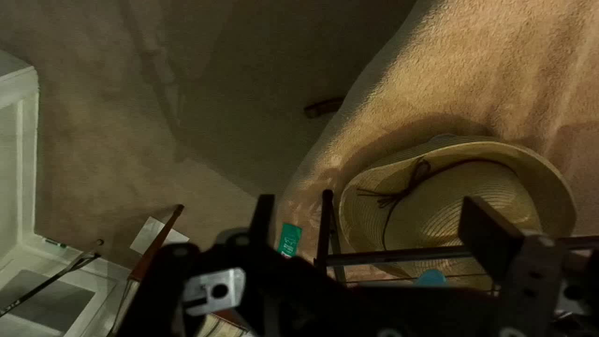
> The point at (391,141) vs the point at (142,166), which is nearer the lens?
The point at (391,141).
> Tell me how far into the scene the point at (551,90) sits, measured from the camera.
0.42 meters.
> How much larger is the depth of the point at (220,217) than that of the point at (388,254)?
1.21 meters.
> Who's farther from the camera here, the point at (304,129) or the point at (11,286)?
The point at (11,286).
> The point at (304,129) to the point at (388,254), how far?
0.94 meters.
